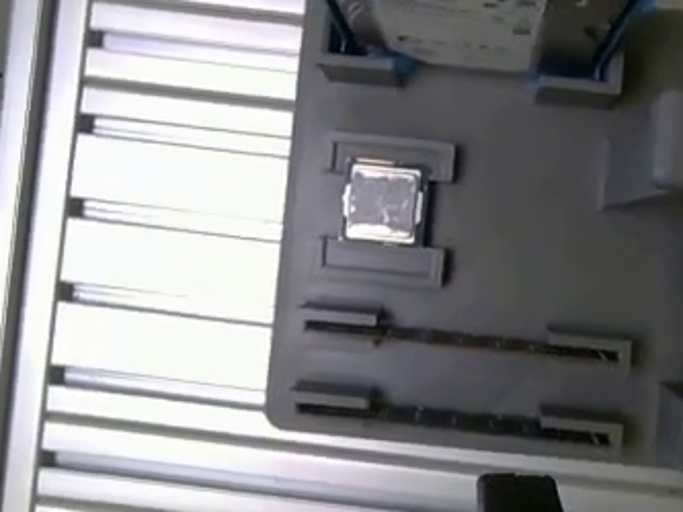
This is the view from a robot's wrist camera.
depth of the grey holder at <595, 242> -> ~13.9 inches
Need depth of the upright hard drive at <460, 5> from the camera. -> ~10.5 inches
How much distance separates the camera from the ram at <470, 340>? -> ~14.1 inches
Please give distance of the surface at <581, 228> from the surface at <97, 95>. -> ~9.1 inches
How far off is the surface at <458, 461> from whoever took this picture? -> ~14.6 inches
